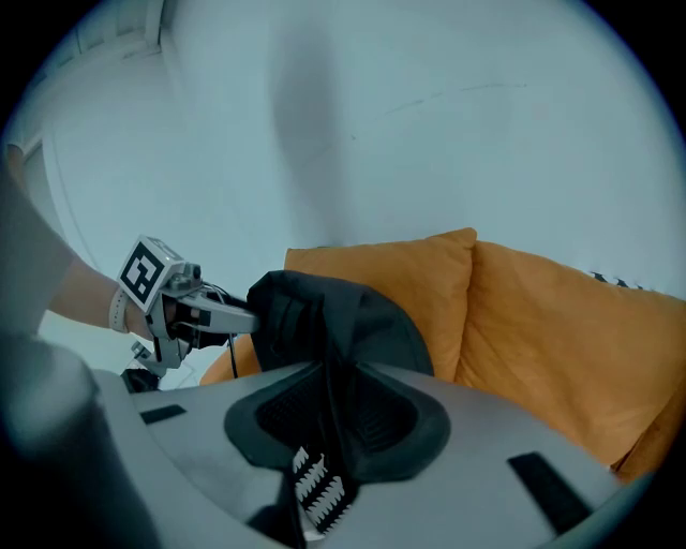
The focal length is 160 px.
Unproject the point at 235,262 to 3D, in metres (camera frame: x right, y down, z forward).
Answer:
(-0.677, -0.082, 0.909)

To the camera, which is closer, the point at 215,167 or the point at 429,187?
the point at 429,187

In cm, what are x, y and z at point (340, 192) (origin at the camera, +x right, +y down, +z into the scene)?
(-0.6, -21.5, 39.3)

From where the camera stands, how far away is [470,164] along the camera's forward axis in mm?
190

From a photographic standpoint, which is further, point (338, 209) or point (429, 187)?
point (338, 209)

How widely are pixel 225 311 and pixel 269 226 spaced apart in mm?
644

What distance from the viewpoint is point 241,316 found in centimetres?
18.0

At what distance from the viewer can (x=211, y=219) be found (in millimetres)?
761

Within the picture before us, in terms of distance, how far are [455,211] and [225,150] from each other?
3.029 ft

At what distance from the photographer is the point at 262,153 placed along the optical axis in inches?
17.66

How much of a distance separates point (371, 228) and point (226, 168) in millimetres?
807

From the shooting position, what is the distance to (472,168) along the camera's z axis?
19.1 centimetres

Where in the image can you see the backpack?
(322,310)

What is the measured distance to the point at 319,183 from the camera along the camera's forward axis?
1.354ft

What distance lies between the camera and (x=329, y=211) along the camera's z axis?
1.495 ft

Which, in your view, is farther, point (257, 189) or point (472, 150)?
point (257, 189)

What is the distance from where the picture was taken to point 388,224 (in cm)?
36.8
